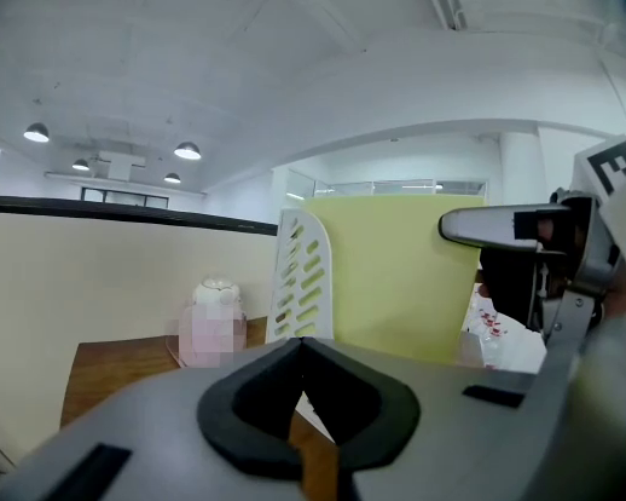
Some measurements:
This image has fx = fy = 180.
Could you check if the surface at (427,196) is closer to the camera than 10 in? yes
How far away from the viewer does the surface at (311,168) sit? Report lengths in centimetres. 397.2
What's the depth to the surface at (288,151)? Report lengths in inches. 99.4
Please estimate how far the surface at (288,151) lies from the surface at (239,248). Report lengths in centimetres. 254.6
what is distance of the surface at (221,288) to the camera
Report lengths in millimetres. 295
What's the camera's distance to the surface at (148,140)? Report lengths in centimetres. 355.6
